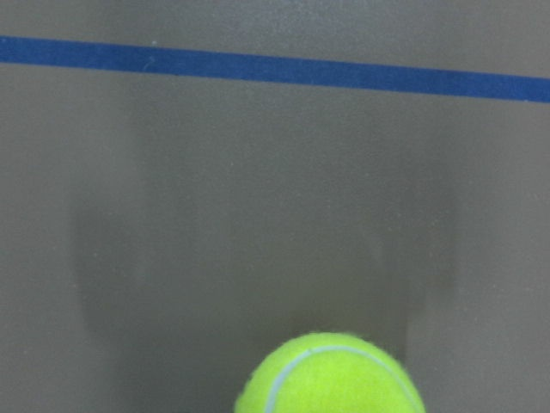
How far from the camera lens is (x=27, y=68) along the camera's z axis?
156 mm

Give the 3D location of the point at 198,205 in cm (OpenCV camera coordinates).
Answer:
(-3.2, 0.0, 16.5)

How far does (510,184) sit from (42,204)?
197mm

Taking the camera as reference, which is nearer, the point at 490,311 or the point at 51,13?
the point at 51,13

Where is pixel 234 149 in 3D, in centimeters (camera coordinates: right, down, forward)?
(-1.7, -2.3, 16.4)

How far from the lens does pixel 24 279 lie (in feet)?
0.54

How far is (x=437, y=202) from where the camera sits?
17.0 centimetres

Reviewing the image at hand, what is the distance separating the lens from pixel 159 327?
170 mm

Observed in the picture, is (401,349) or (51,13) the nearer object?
(51,13)

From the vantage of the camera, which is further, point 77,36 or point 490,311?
point 490,311

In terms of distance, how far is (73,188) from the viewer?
162 mm

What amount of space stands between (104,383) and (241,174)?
0.11 metres

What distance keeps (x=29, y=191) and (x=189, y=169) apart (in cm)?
6.6

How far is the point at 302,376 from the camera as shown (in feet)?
0.41

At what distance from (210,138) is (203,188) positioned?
20mm

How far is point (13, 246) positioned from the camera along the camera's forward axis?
0.16 m

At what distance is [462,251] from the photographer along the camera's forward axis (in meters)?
0.17

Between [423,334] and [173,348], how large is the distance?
0.361 feet

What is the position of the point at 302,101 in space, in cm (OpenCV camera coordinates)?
(1.1, -4.2, 16.3)

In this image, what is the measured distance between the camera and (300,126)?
0.16m

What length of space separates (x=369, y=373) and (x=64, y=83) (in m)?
0.16
